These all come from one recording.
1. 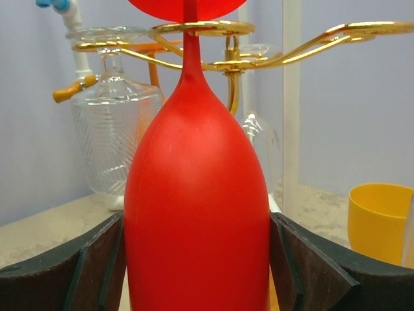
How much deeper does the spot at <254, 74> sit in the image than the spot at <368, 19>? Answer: 0.22 m
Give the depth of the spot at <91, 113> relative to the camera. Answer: 0.19 m
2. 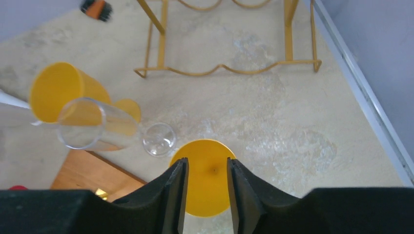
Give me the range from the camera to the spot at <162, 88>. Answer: 0.44 m
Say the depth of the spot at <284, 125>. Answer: 0.39 m
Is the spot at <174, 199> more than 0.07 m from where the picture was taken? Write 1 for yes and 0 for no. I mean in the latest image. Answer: 1
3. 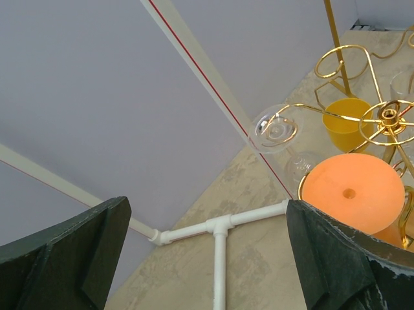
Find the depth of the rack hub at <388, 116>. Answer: 0.25 m
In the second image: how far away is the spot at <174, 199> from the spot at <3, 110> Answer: 0.41 m
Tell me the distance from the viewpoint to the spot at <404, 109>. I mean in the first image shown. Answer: 0.55 m
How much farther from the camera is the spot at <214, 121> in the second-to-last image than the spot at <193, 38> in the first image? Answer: 0.28 m
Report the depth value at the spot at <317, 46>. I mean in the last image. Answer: 0.82 m
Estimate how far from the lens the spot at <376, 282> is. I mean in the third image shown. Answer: 0.06 m
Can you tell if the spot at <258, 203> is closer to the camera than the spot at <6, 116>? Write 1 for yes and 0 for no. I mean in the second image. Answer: 1
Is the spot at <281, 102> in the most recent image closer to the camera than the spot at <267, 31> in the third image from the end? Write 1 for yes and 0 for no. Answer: 0
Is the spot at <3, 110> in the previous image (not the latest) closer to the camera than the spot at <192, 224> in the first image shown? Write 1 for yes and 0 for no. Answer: 0
